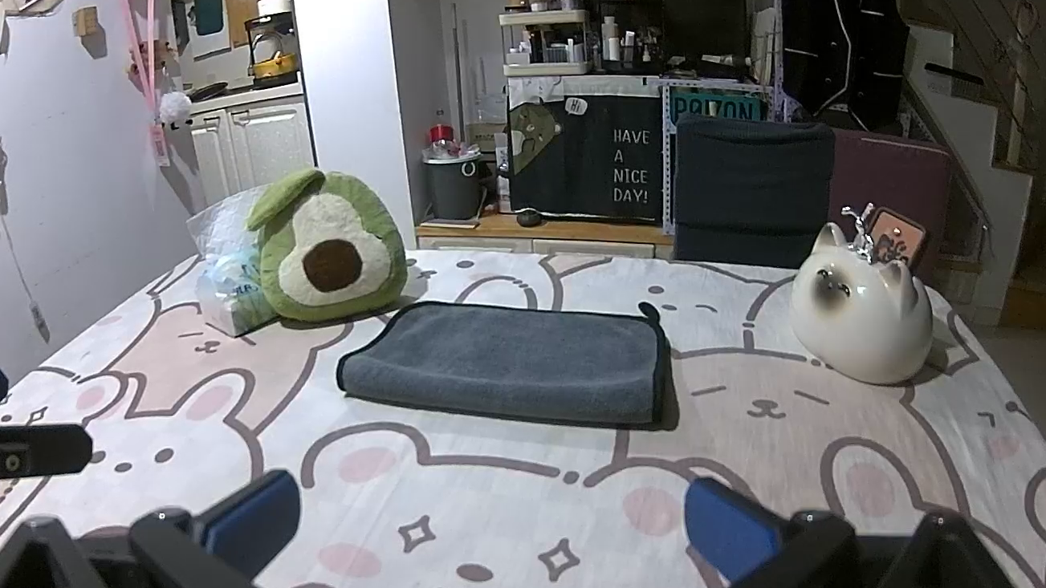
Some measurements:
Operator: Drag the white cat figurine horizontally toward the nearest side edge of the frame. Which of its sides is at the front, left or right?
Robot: right
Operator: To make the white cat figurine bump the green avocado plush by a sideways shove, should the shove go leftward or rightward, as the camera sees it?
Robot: leftward
